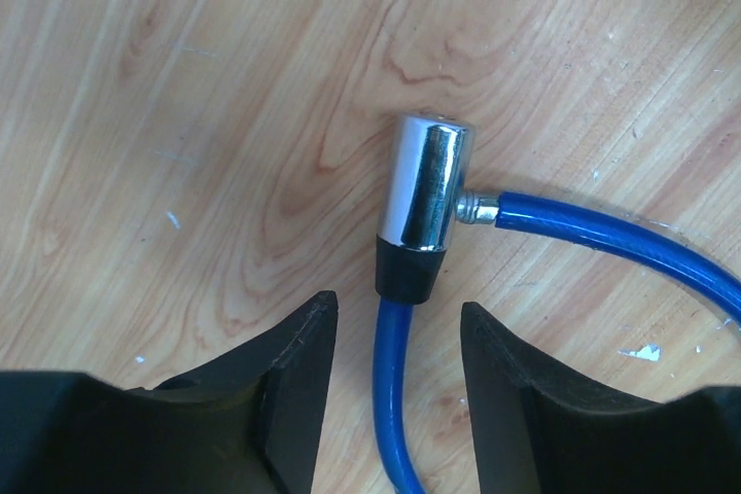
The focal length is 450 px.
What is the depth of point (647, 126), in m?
0.15
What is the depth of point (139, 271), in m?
0.17
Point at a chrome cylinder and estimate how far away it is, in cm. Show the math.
Pixel: (432, 138)
Opposite edges: (414, 250), (438, 115)
Size in pixels = sqrt((438 - 414)^2 + (250 - 115)^2) = 137 px
Actual size: about 4.1 cm
Distance from the camera = focal length * actual size / size in pixels = 450 * 4.1 / 137 = 13.5 cm
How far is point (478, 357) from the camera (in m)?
0.11
